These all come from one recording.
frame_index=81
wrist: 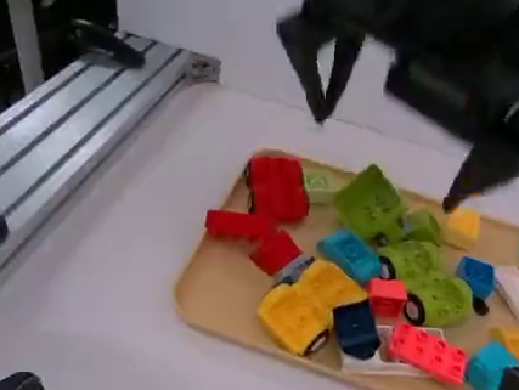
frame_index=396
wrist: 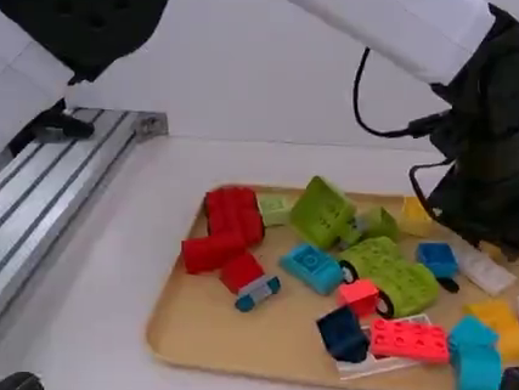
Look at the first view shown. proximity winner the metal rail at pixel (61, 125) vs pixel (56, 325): Pixel (56, 325)
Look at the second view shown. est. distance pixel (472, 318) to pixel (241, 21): 45.2 centimeters
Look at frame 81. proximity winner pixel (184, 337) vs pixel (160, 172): Pixel (184, 337)
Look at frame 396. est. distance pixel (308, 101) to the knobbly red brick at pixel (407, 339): 38.6 centimeters
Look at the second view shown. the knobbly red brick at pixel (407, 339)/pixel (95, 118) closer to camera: The knobbly red brick at pixel (407, 339)
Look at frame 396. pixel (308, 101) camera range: 67.9 centimeters
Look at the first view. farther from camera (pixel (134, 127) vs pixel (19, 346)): Pixel (134, 127)
